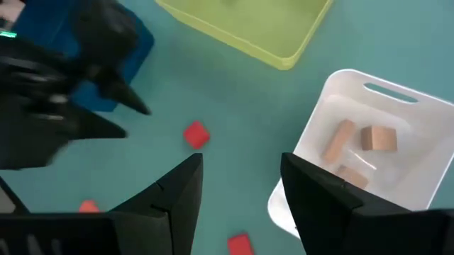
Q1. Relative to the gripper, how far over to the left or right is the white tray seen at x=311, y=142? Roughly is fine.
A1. For the white tray seen at x=311, y=142: 0.11 meters to the right.

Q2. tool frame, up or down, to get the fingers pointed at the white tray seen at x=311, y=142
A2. For pointing at the white tray seen at x=311, y=142, the required vertical shift in the gripper's frame is down.

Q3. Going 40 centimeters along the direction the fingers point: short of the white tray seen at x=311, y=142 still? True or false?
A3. False.

